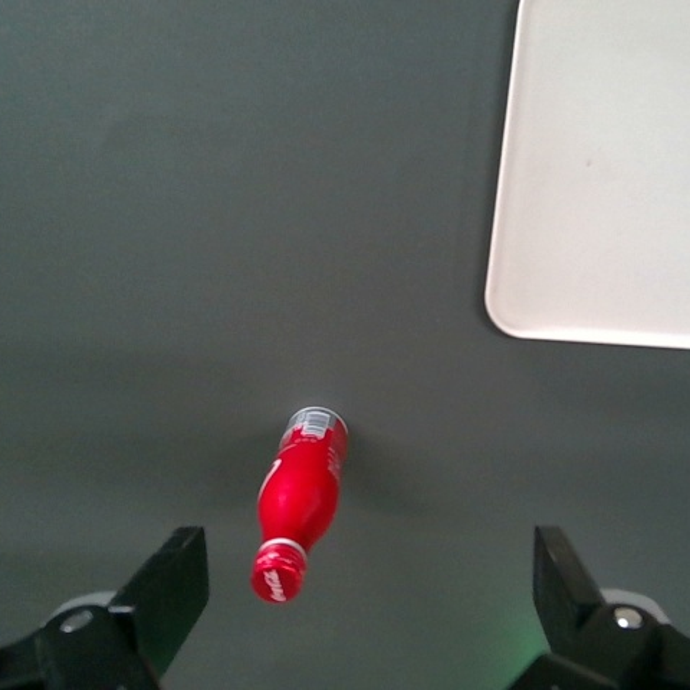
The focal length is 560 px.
Would a ruler show the coke bottle at (301, 496) as wider than 4 inches? (yes/no) No
Which has the larger depth value, the coke bottle at (301, 496) or the tray at (679, 173)? The tray
Next, the distance between the tray at (679, 173) and the coke bottle at (301, 496). Round it. Roughly 14 inches
